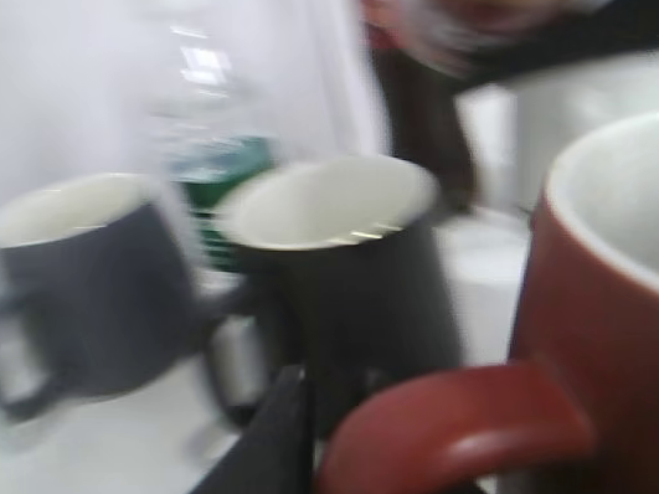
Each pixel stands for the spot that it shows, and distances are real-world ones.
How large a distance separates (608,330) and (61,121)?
41.0 centimetres

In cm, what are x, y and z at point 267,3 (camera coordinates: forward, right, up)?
(49.9, -5.1, 19.9)

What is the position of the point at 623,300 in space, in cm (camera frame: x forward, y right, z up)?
(6.9, 3.3, -0.6)

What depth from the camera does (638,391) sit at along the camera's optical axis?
0.230ft

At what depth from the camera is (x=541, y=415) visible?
7.6 cm

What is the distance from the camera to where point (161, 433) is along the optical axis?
0.274 metres

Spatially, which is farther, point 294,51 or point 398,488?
point 294,51

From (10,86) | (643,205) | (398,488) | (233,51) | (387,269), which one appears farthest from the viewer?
(233,51)

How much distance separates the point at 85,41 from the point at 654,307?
424 mm

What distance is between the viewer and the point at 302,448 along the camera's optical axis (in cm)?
8.7

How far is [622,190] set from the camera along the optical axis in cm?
10.8

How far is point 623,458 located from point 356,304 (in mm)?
133

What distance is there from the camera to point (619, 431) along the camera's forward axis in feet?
0.241

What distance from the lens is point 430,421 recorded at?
0.074 metres

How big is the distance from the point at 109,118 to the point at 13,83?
0.064 m

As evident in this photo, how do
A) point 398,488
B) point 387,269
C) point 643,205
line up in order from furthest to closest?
point 387,269 → point 643,205 → point 398,488

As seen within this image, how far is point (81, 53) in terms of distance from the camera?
41.1 cm

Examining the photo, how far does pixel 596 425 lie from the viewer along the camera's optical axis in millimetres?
76

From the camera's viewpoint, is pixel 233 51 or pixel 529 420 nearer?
pixel 529 420

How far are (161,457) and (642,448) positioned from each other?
0.228m

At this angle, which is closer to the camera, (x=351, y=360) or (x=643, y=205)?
(x=643, y=205)

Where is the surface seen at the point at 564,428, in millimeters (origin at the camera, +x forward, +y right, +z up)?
(75, 28, -22)

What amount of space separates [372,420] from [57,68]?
1.314ft
